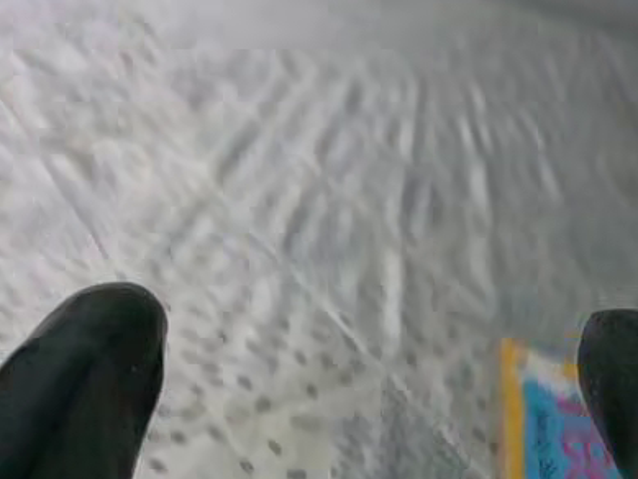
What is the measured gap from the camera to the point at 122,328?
8.6cm

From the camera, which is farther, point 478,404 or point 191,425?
point 478,404

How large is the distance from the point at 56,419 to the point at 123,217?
37.6 cm

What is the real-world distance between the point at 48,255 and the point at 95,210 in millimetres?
55

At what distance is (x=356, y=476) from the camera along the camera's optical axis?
0.959 ft

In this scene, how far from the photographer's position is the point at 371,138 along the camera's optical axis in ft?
2.02

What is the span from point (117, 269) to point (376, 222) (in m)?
0.19

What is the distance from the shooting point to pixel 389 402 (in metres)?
0.34

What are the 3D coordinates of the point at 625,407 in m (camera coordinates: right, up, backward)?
(0.041, -0.023, -0.087)

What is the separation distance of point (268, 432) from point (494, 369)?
0.473 feet

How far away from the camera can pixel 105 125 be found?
0.53 meters

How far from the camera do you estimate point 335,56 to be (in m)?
0.79

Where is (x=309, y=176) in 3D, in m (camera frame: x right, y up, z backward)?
(-0.007, 0.048, -0.526)

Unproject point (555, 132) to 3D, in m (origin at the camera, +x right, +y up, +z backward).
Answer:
(0.267, 0.120, -0.755)

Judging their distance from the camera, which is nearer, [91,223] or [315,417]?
[315,417]

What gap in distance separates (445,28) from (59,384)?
1.04 metres

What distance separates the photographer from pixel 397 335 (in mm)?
383

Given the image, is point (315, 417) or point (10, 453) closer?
point (10, 453)

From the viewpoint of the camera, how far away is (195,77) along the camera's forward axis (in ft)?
2.13

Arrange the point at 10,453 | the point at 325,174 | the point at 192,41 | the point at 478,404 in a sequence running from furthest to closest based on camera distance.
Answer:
1. the point at 192,41
2. the point at 325,174
3. the point at 478,404
4. the point at 10,453

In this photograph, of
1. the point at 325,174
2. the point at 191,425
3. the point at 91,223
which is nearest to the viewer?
the point at 191,425

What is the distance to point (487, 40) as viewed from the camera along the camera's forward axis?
3.394 ft

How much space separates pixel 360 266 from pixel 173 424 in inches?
7.03
